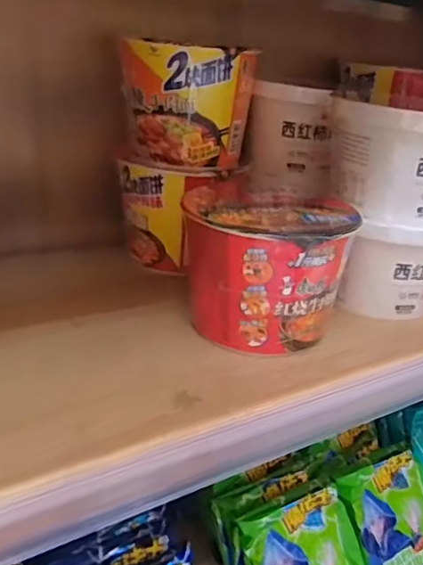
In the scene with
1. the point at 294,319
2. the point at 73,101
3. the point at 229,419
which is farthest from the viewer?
the point at 73,101

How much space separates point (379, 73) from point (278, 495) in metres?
0.484

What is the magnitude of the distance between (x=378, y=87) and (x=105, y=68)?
30.6 cm

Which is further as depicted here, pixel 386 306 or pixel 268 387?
pixel 386 306

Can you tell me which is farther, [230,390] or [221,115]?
[221,115]

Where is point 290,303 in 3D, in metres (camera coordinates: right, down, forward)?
(0.061, 0.015, 0.414)

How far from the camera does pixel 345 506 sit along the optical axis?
0.595 metres

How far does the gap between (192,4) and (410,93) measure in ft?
0.865

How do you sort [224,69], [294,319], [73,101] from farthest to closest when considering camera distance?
[73,101]
[224,69]
[294,319]

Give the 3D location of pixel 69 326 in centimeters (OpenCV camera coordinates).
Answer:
(-11.3, 3.5, 46.4)

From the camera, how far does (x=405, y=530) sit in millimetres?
623

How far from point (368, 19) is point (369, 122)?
310 mm

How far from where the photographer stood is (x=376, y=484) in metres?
0.630

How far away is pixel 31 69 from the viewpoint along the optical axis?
0.544 metres

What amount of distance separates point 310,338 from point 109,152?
0.310m

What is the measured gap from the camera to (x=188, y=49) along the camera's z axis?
47.2 cm

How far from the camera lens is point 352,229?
0.413 metres

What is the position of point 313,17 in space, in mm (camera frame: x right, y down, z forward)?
(132, -342, 686)

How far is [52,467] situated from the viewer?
1.090ft

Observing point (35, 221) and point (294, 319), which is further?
point (35, 221)

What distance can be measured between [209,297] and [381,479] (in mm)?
352

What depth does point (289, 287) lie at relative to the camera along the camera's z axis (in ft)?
1.327

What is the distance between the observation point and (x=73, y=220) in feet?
2.017
